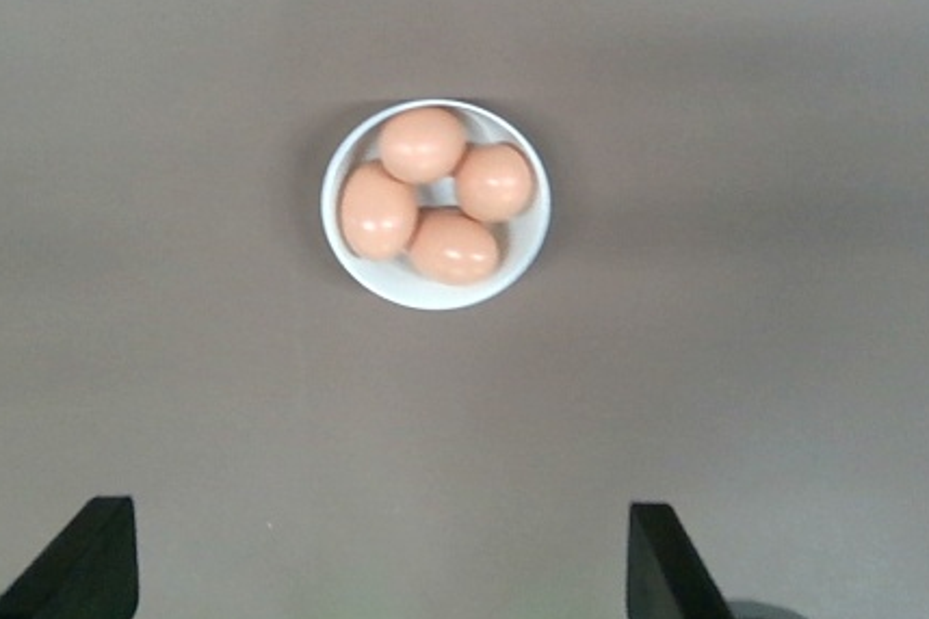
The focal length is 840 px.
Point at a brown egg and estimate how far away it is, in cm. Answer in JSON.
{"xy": [380, 211], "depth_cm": 44.6}
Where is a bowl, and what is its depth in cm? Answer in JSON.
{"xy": [388, 278], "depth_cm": 47.2}
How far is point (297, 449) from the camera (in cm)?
56.1
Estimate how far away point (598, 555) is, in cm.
60.5
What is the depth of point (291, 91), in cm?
46.8
